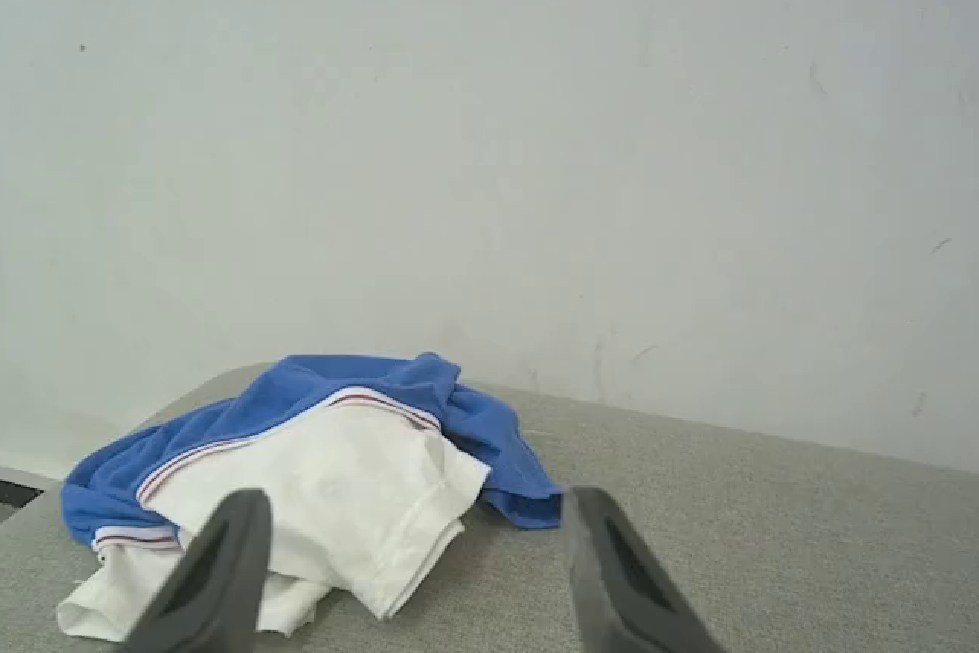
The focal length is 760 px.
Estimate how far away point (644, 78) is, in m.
0.57
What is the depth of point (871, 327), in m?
0.60
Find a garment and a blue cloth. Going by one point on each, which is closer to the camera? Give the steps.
Garment: at (369, 446), depth ≈ 34.0 cm
Blue cloth: at (296, 385), depth ≈ 39.8 cm
Comparison: 34.0 < 39.8
Closer: garment
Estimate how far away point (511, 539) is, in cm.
36.8
